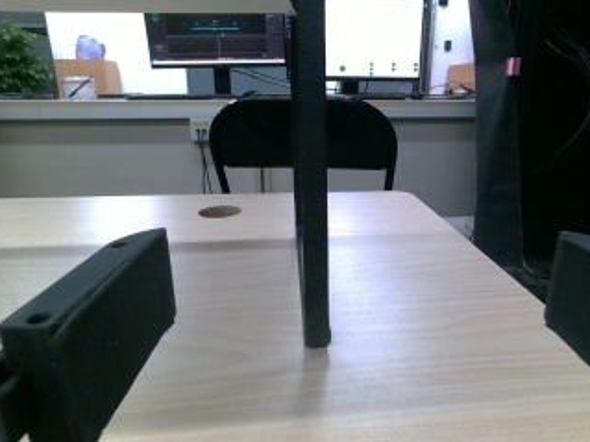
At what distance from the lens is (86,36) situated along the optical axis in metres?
4.207

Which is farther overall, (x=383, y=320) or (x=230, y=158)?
(x=230, y=158)

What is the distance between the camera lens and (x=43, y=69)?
411.7cm

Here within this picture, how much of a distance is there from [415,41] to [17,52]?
3964mm

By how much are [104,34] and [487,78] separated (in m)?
4.258

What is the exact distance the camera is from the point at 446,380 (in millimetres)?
196

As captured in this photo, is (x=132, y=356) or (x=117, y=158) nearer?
(x=132, y=356)

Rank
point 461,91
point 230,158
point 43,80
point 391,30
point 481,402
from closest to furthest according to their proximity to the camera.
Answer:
point 481,402, point 230,158, point 391,30, point 461,91, point 43,80

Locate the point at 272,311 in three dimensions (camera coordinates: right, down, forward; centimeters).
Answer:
(-1.4, 5.9, 26.4)

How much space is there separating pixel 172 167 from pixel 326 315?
146.7 cm

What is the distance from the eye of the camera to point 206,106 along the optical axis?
150.9cm

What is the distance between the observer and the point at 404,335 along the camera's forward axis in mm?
233

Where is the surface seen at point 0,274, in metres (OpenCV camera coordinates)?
(-0.231, 0.042, 0.331)

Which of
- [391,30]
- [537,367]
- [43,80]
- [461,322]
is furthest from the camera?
[43,80]

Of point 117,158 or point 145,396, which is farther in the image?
point 117,158

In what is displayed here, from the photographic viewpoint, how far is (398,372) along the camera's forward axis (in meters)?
0.202

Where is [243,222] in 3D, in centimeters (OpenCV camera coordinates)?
(-5.5, 0.2, 44.0)

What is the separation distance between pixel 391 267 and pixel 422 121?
1.373m

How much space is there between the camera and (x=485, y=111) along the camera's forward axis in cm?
125.7

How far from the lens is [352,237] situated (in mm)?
390

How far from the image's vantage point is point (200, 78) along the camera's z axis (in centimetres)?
436.5

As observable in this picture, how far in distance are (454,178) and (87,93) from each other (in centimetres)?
153.5

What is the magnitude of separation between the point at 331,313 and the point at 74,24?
5056 millimetres
